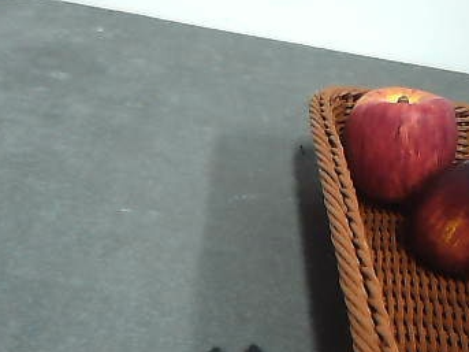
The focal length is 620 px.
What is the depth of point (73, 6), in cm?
69.2
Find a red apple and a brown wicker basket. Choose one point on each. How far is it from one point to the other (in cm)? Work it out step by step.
Red apple: pixel (399, 132), depth ~ 36.5 cm
Brown wicker basket: pixel (431, 348), depth ~ 29.6 cm
Offset in the image plane ~ 11.2 cm
Depth offset = 36.5 - 29.6 = 6.9 cm
Straight-line distance = sqrt(offset in the image plane**2 + depth offset**2) = sqrt(11.2**2 + 6.9**2) = 13.2 cm
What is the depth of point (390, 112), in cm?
37.0
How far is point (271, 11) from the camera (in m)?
0.695
